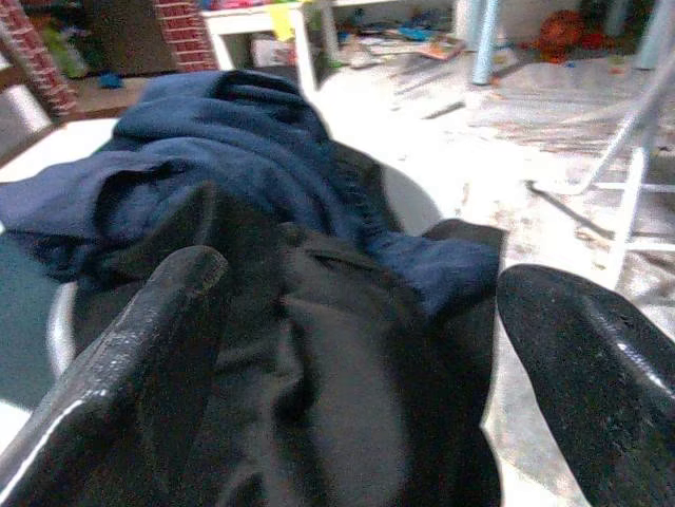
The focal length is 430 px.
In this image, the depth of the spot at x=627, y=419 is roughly 6.1 cm.
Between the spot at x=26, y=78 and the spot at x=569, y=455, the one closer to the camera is the spot at x=569, y=455.
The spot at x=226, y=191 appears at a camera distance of 22.8 cm.
